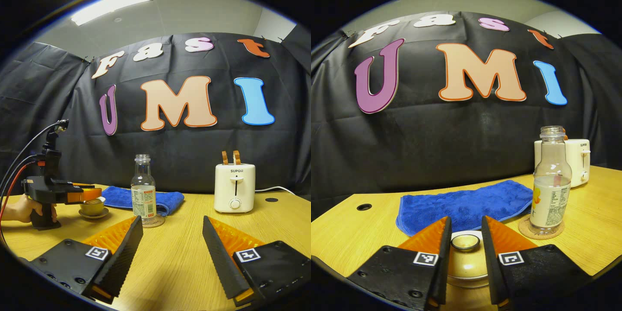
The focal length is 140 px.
Of the two, the point at <267, 197> and the point at <201, 244>, which is closest to the camera?
The point at <201, 244>.
Say the depth of the teacup at <93, 207>. Give it in cm.
31.6cm.
Which is the more faraway one, the point at <274, 128> or the desk at <181, 255>?
The point at <274, 128>.
Tell me the distance from the camera to the white toaster at <234, 187>. Give it in cm.
31.2cm.
Tell which is farther away: the point at <187, 153> or the point at <198, 213>.
The point at <187, 153>.
